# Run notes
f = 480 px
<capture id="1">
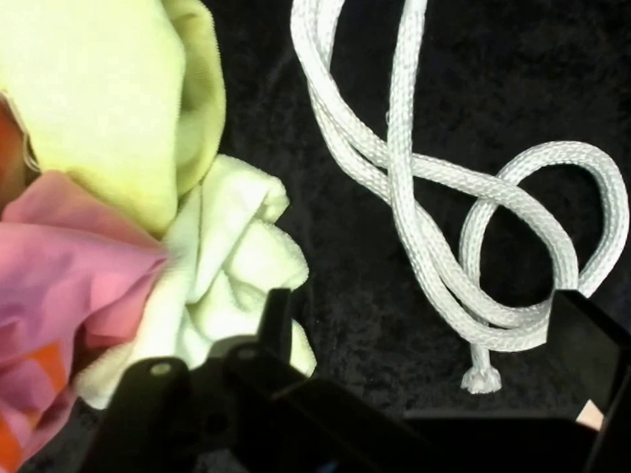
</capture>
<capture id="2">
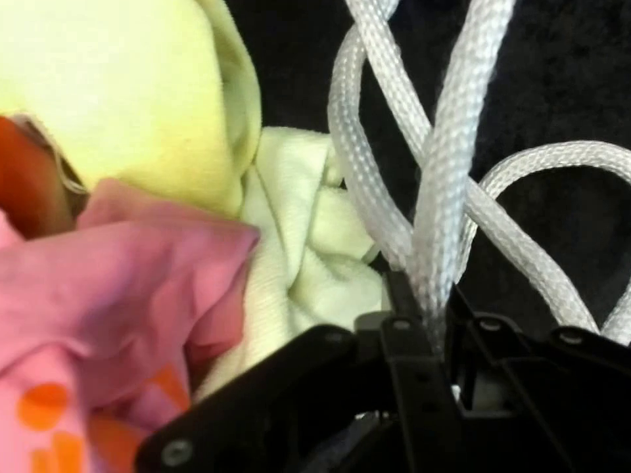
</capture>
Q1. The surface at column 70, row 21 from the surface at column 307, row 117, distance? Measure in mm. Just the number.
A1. 123

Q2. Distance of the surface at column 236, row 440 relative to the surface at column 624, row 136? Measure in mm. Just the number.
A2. 290

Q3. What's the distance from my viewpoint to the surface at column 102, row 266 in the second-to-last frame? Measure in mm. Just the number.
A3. 204

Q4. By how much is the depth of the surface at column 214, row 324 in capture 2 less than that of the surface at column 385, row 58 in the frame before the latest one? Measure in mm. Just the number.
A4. 76

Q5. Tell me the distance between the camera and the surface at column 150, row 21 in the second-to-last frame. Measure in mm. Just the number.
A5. 234

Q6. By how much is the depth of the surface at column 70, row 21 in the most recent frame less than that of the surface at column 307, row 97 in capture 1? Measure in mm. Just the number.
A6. 96

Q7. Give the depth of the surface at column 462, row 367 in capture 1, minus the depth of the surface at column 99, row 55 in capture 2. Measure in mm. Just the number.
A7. 127

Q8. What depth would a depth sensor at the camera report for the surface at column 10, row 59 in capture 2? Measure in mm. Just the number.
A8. 205

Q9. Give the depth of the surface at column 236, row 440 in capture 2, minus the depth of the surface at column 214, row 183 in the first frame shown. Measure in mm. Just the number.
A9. -195

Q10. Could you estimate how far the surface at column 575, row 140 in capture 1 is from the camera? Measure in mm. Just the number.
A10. 290

